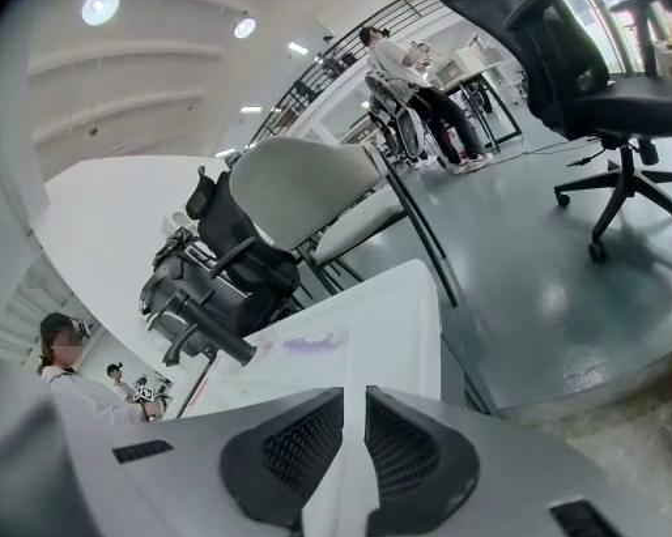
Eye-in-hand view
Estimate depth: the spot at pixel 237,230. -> 98.0 cm.
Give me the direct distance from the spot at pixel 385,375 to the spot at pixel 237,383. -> 31.2 cm.
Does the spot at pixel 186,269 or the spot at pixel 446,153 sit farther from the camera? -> The spot at pixel 446,153.
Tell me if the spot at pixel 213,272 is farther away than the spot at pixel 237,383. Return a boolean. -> True
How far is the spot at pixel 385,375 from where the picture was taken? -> 12.7 cm.
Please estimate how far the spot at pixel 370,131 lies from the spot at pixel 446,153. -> 367.7 cm.
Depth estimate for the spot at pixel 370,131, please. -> 443.6 cm.
